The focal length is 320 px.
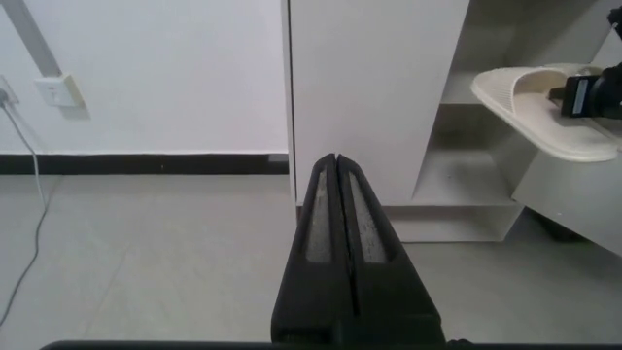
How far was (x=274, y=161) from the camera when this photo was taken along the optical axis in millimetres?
961

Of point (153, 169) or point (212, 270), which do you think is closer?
point (212, 270)

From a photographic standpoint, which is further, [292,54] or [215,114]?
[215,114]

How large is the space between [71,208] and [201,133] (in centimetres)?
42.3

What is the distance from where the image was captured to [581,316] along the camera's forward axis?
27.54 inches

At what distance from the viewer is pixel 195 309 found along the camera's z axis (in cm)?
69.0

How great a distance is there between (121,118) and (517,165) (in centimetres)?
103.1

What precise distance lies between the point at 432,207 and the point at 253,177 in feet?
1.73

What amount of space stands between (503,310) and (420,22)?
0.65 meters

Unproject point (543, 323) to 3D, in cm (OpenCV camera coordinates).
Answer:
(53.0, 32.1, 68.9)

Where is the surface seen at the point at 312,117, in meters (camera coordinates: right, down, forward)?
(0.011, -0.111, 0.567)

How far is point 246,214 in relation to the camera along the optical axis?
2.891ft

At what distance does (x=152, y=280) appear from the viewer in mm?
740

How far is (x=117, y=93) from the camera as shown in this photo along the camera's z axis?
2.734 ft

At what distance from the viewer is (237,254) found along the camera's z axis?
79.1 cm

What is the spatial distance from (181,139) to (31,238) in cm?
45.7

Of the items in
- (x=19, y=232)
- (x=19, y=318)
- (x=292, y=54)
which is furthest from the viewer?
(x=19, y=232)

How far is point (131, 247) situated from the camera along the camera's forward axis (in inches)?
31.59

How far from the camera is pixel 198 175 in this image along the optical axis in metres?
0.98

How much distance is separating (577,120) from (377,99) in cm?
28.2

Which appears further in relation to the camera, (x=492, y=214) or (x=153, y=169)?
(x=153, y=169)

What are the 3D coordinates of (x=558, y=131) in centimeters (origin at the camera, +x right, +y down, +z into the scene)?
(32.8, -6.2, 40.2)

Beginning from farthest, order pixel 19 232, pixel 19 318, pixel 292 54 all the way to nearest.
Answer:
pixel 19 232 > pixel 19 318 > pixel 292 54
